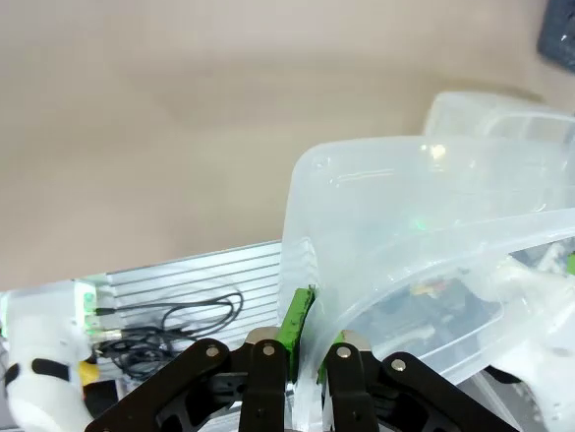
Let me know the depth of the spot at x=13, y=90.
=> Maybe 0.216 meters.
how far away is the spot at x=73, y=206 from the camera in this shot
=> That's 0.303 meters.
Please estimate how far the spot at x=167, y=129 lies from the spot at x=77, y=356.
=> Best guess: 0.372 meters.
